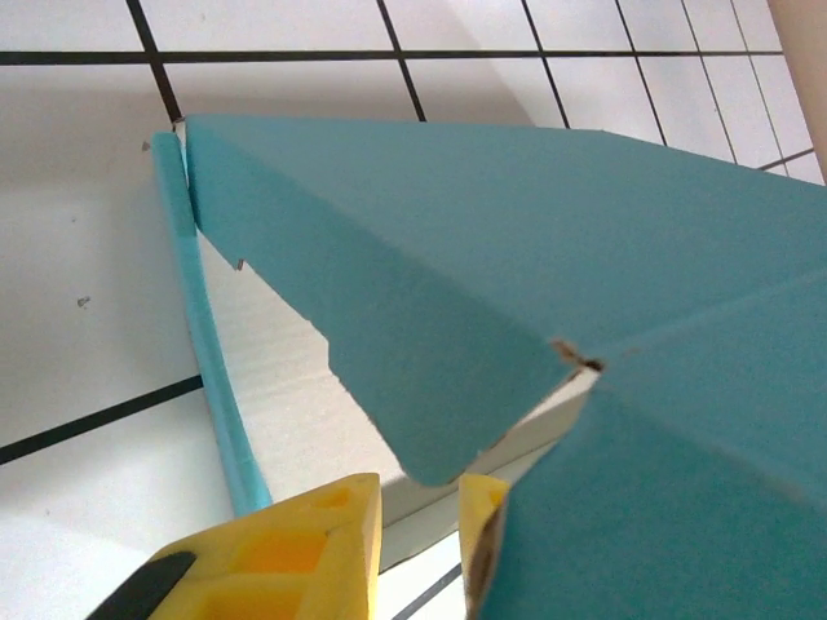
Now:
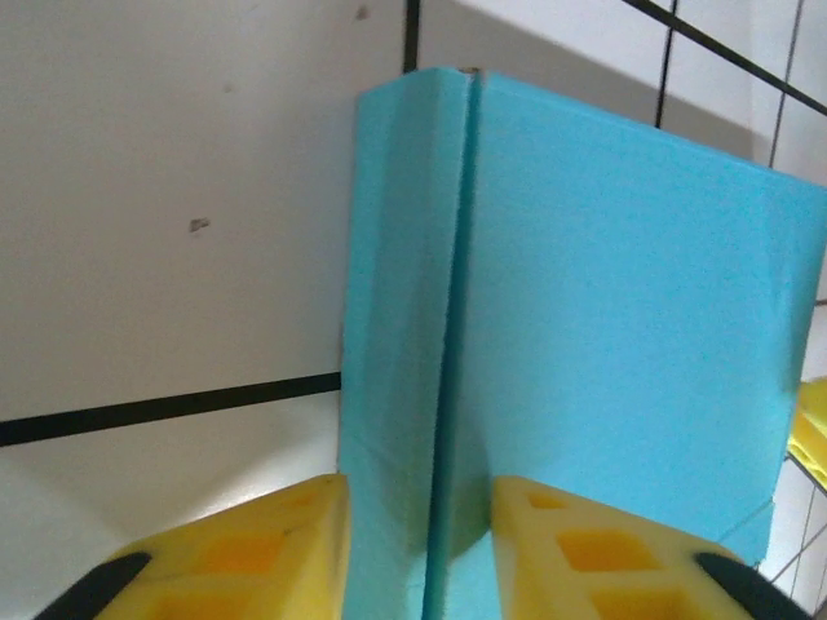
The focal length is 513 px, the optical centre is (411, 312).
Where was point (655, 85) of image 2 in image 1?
[406, 93]
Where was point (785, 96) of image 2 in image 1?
[545, 59]
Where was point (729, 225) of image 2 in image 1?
hidden
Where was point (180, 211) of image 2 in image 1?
[67, 297]
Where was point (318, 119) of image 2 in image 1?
[140, 215]
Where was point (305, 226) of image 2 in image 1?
[156, 280]
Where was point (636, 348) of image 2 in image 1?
hidden
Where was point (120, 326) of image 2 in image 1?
[53, 374]
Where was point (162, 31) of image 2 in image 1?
[21, 203]
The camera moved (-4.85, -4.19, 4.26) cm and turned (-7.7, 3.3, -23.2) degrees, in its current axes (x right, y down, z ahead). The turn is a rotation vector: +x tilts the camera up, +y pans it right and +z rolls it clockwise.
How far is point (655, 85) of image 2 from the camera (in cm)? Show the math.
Same point in image 1: (406, 93)
Lens distortion: small
Corrected for the turn = (406, 93) rotated by (7.7, -3.3, 23.2) degrees = (483, 20)
Parallax in x = 483 - 655 = -172 px
Pixels from centre = 483 - 411 = 72 px
Depth = (focal length · move right - pixels from centre · move ahead) / parallax = (513 · (-4.85) - 72 · 4.26) / (-172) = (-2488.05 - 306.72) / (-172) = -2794.77 / (-172) = 16.2 cm
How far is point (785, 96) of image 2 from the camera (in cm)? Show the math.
Same point in image 1: (545, 59)
Lens distortion: small
Corrected for the turn = (545, 59) rotated by (7.7, -3.3, 23.2) degrees = (630, 49)
Parallax in x = 630 - 785 = -155 px
Pixels from centre = 630 - 411 = 219 px
Depth = (focal length · move right - pixels from centre · move ahead) / parallax = (513 · (-4.85) - 219 · 4.26) / (-155) = (-2488.05 - 932.94) / (-155) = -3420.99 / (-155) = 22.1 cm
